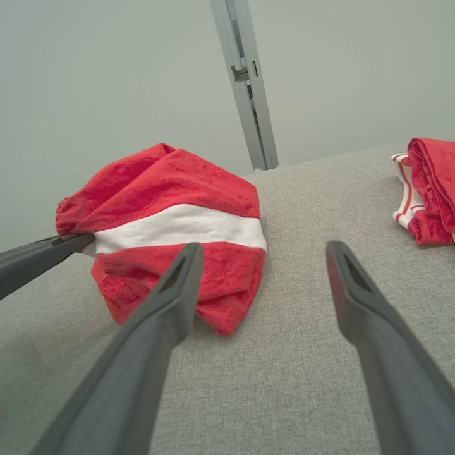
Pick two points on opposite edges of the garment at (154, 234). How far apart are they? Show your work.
Actual size ≈ 16.8 cm
Edge pixels: (56, 223), (266, 248)
Apparent size = √((266 - 56)² + (248 - 223)²) = 211 px
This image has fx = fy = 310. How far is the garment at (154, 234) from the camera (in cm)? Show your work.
Depth = focal length · actual size / apparent size = 310 · 16.8 / 211 = 24.7 cm
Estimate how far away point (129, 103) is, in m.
0.78
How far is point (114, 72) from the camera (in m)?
0.74
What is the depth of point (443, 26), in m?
0.65
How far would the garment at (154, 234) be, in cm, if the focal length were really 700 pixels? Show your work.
Depth = focal length · actual size / apparent size = 700 · 16.8 / 211 = 55.7 cm
